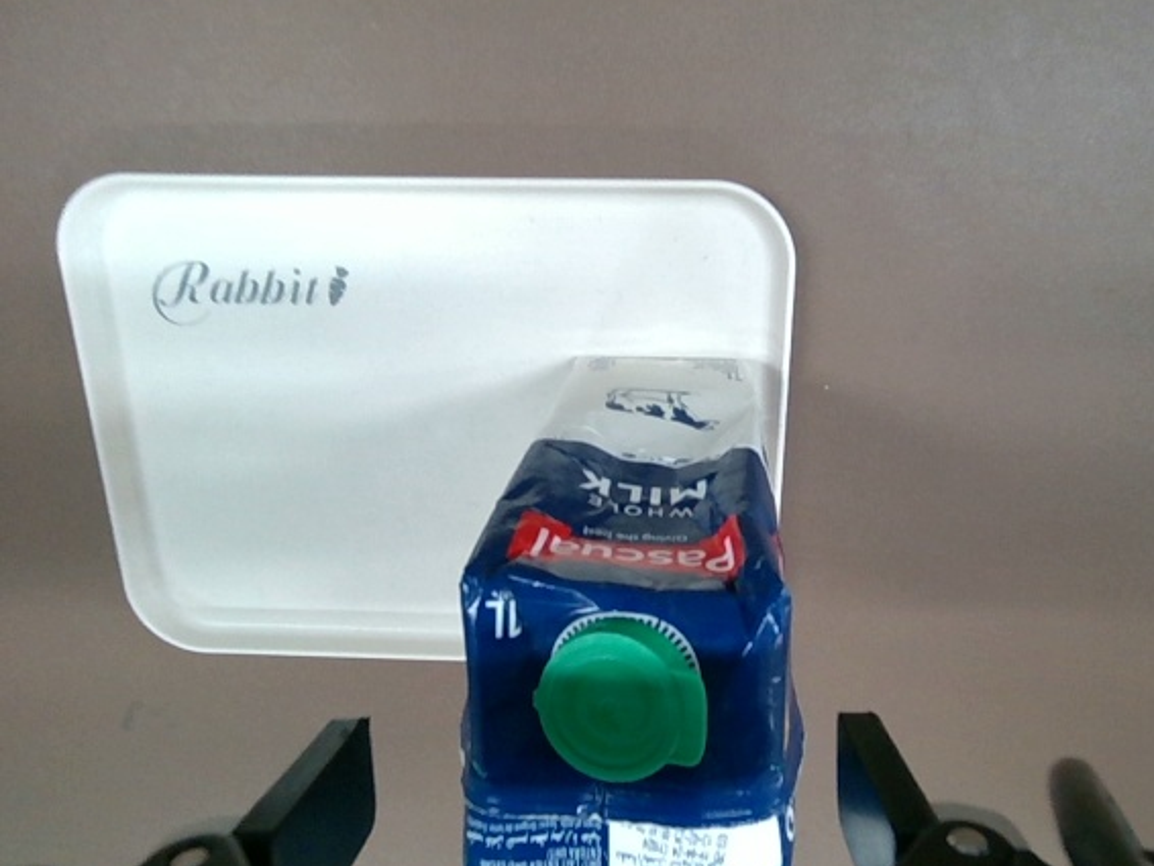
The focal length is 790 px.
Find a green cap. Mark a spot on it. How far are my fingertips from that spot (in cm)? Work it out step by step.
Where the fingertips would meet: at (605, 728), depth ≈ 16.4 cm
Green cap: at (622, 693), depth ≈ 15.7 cm
Ahead = object depth − fingertip depth = 15.7 − 16.4 = -0.7 cm
Right of the fingertips ≈ 0.4 cm
Down from the fingertips ≈ -1.0 cm
Total distance = √(ahead² + right² + down²) = √((-0.7)² + 0.4² + (-1.0)²) = 1.3 cm
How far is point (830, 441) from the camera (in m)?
0.353
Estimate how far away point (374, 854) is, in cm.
42.7
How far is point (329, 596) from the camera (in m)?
0.378
